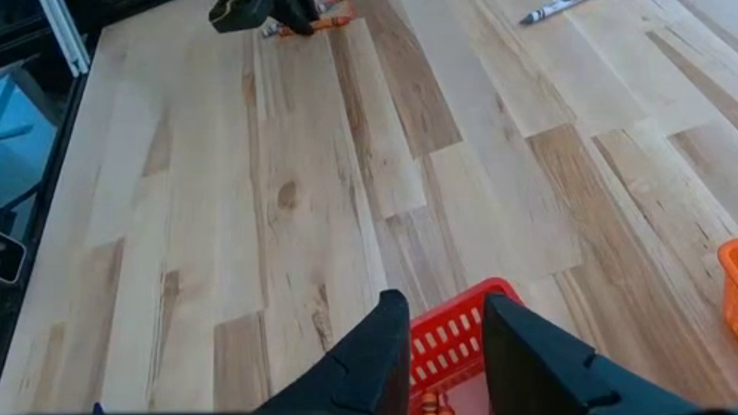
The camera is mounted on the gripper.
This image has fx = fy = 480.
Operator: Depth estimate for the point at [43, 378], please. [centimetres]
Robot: about 37.6 cm
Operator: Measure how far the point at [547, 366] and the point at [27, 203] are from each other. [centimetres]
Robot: about 59.5 cm
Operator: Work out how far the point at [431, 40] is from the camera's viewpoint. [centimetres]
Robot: about 47.7 cm
